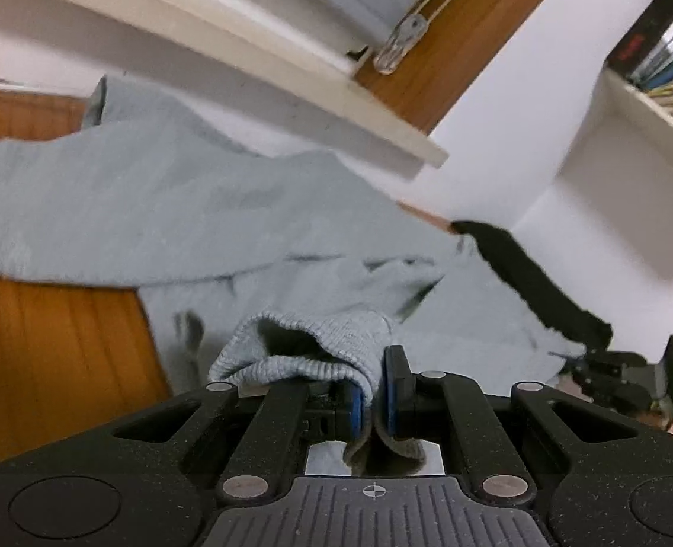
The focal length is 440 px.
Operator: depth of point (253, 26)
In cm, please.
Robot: 40.0
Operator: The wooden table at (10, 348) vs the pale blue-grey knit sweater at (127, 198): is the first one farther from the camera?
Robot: No
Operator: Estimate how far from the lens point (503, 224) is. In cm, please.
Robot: 102.0
